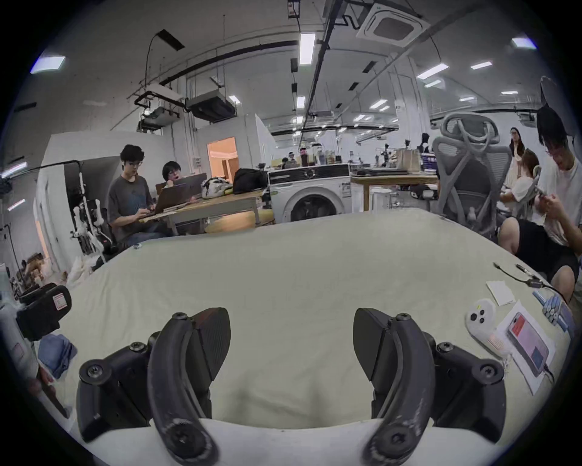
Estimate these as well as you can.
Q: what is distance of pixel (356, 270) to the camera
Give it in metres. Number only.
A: 0.424
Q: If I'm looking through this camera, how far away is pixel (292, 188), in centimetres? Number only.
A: 116.8
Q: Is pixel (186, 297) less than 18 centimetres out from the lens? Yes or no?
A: no
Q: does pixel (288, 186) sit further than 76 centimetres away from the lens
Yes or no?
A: yes
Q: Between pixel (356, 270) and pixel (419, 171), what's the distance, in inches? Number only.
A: 50.1
